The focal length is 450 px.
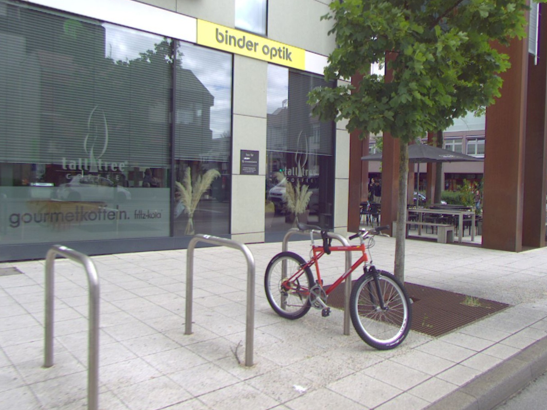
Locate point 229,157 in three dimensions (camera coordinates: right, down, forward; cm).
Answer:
(-94, -97, 945)

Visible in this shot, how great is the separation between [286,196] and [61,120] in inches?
210

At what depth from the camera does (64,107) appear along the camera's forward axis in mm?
7217

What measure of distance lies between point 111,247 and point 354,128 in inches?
190

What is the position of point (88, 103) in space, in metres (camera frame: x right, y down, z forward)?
(-3.14, -1.65, 7.49)

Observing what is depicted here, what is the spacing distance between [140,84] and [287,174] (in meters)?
3.96

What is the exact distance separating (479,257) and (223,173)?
17.6ft

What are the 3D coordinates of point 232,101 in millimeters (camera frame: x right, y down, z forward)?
(-865, -2098, 9360)

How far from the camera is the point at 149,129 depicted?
8.28 meters

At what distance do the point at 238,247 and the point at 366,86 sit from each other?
4883 mm

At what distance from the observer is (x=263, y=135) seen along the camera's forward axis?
9.95 meters

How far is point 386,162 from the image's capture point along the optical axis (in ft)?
41.1

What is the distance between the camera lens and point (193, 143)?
352 inches

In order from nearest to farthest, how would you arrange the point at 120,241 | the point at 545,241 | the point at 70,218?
the point at 70,218 → the point at 120,241 → the point at 545,241

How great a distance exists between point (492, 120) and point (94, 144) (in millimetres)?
8619

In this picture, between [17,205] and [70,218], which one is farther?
[70,218]

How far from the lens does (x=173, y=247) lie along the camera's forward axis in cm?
862

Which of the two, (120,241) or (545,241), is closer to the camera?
(120,241)

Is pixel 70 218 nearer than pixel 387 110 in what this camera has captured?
No

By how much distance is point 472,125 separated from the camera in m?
26.5

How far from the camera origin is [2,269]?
6.21 m

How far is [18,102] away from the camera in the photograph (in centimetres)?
678

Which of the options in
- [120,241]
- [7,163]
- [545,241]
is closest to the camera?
[7,163]
